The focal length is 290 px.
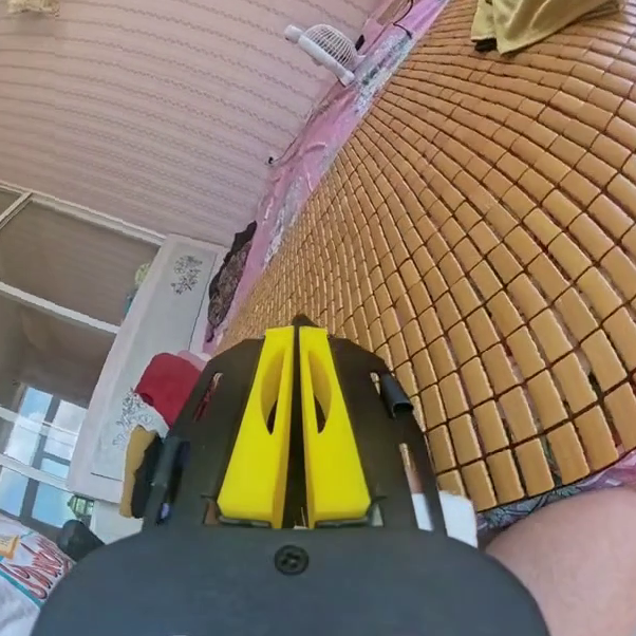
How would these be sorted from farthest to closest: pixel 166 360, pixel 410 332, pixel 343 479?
pixel 166 360 → pixel 410 332 → pixel 343 479

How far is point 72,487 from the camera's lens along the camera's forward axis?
3.046 ft

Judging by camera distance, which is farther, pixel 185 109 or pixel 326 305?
pixel 185 109

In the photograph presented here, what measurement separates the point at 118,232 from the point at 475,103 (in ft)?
7.925

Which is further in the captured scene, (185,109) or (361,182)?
(185,109)

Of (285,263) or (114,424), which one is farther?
(114,424)

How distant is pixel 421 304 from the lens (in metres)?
0.319

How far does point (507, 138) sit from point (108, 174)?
2378 millimetres

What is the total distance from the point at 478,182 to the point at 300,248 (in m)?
0.530

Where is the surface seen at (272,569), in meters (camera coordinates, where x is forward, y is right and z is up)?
(0.041, -0.007, -0.045)

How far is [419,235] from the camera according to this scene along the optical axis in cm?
36.0

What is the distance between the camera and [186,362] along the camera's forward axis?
105.4 cm

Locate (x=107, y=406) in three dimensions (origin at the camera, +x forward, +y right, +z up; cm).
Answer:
(122.4, -106.9, -44.8)

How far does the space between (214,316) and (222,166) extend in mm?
1058

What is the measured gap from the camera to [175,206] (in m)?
1.967

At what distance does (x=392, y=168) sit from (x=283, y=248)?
1.678 feet

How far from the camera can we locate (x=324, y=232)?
25.99 inches

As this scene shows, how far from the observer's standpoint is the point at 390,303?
366 mm

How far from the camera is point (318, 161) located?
0.922 meters

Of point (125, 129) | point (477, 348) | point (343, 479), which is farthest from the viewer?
point (125, 129)

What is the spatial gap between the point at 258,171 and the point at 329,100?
899 mm

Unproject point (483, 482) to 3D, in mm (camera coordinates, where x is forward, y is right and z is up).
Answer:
(189, 131, -125)

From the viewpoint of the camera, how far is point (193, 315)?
5.813 ft
